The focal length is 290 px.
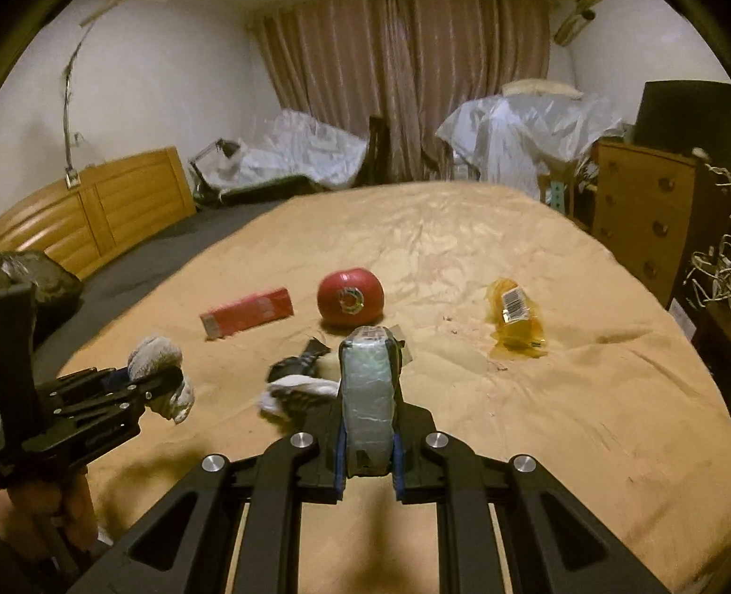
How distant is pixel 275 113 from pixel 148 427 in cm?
276.2

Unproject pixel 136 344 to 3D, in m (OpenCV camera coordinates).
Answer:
(-0.383, 0.074, 0.366)

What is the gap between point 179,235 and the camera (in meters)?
1.133

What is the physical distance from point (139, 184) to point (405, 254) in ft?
5.357

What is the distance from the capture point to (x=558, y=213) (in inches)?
25.24

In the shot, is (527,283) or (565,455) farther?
(527,283)

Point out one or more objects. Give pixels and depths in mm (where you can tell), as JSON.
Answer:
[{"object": "flat pale plastic-wrapped packet", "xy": [367, 390], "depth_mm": 81}, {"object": "wooden headboard", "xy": [111, 211]}]

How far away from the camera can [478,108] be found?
163.8 centimetres

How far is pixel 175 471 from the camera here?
175 millimetres

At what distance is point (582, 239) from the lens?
0.478 metres

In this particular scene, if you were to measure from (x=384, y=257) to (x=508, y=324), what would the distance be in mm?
297

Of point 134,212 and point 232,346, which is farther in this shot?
point 134,212

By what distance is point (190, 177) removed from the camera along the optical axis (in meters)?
1.609

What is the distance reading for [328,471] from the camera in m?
0.065

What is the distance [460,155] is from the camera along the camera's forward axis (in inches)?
71.41

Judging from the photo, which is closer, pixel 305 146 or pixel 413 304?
pixel 413 304

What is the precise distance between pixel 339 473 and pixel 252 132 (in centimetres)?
255.0

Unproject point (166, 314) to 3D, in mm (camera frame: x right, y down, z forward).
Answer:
(-371, 27, 447)
